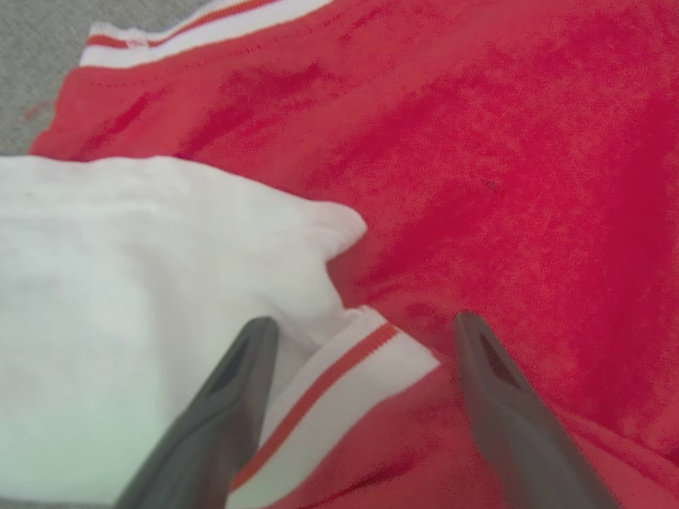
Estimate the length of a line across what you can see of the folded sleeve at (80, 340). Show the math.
Real size: about 8.5 cm
Opposite edges: (70, 502), (92, 162)
Size in the image = sqrt((92 - 70)^2 + (502 - 162)^2) = 341 px
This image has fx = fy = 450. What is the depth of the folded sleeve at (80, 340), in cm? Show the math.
Distance = focal length * real size / size in the image = 450 * 8.5 / 341 = 11.2 cm
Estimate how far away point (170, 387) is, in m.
0.10
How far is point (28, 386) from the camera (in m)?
0.10
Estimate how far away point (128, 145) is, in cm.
12.3
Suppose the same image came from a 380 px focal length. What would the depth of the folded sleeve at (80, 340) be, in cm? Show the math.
Distance = focal length * real size / size in the image = 380 * 8.5 / 341 = 9.5 cm
